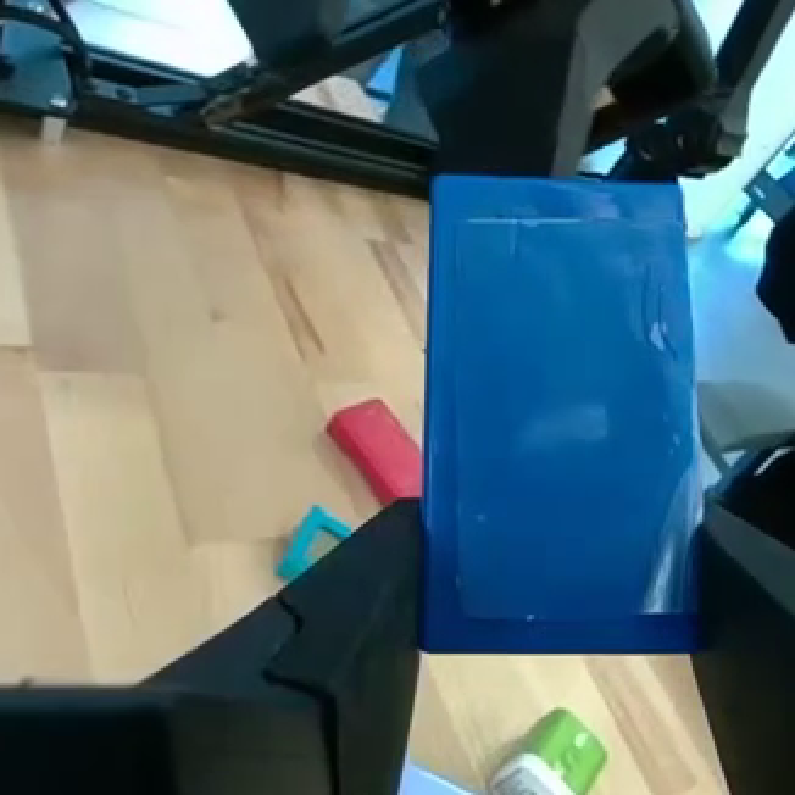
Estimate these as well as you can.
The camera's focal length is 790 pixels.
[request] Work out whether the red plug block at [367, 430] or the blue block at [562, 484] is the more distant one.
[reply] The red plug block.
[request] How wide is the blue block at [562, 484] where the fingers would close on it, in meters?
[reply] ~0.034 meters.
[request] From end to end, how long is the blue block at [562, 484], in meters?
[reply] ~0.060 meters.
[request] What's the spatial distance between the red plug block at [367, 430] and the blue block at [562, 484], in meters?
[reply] ~0.333 meters.
